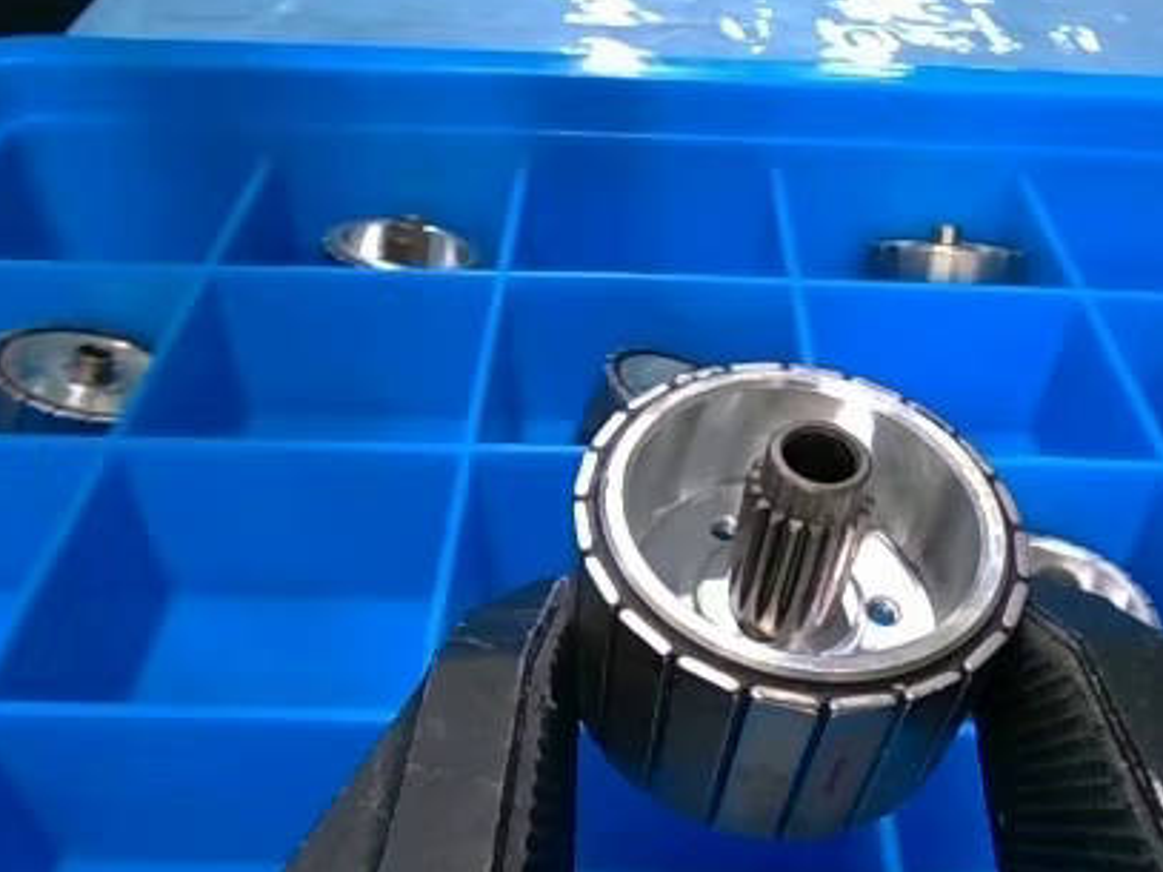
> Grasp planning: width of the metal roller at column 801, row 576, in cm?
roughly 3 cm
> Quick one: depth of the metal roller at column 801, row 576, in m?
roughly 0.08 m
